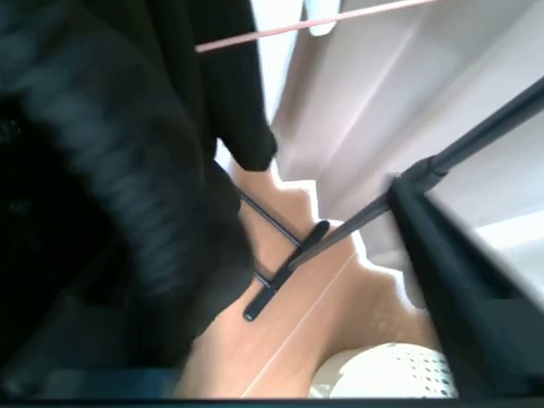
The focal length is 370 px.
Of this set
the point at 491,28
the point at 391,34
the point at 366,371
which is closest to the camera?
the point at 491,28

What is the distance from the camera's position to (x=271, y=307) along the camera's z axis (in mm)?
1153

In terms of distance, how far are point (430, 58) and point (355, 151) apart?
34.7 cm

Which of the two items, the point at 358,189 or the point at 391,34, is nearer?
the point at 391,34

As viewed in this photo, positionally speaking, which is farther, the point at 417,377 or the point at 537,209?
the point at 417,377

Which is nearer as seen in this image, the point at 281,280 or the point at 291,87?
the point at 291,87

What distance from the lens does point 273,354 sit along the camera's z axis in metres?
1.114

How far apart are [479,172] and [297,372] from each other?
0.775 meters

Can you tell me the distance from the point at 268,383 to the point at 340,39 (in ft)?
3.104

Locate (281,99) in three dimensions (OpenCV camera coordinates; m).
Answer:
(0.022, -0.235, 0.829)

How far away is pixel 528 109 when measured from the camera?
26.6 centimetres

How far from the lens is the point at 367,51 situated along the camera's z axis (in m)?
0.619

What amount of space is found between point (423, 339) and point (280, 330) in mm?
473

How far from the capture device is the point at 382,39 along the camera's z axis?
0.588 meters

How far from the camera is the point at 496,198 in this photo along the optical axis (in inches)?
25.53

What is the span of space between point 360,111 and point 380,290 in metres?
0.671

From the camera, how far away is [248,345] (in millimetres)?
1110

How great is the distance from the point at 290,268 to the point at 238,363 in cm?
32.3

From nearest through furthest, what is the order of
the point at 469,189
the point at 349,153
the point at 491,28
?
the point at 491,28 < the point at 469,189 < the point at 349,153

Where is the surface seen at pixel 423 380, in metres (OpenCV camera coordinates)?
(0.423, 0.493, 1.032)

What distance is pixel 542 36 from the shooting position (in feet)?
1.405

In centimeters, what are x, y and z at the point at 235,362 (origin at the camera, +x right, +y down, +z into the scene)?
(-10.9, 47.3, 109.0)

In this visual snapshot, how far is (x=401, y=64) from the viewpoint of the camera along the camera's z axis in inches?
24.39
